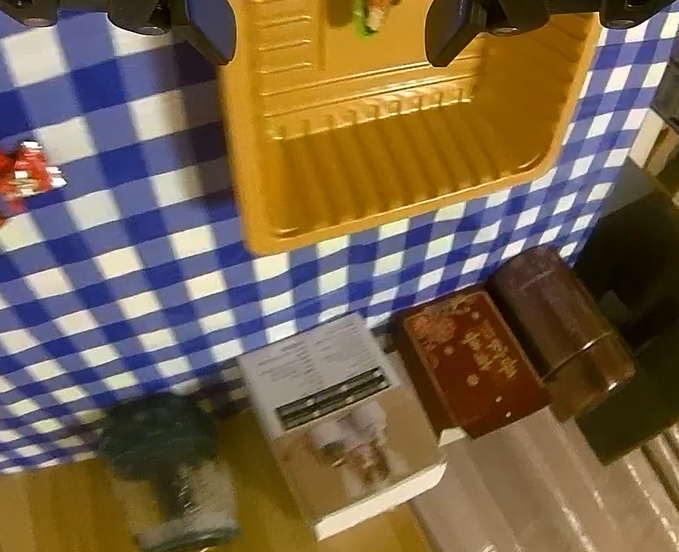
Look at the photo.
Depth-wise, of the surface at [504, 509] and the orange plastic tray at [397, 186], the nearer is the orange plastic tray at [397, 186].
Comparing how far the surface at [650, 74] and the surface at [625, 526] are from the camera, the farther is the surface at [625, 526].
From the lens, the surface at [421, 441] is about 47 cm away.
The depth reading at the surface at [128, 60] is 23 cm.
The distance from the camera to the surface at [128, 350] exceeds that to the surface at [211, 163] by 12 cm.
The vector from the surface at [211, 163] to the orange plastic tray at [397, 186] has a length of 12 cm.
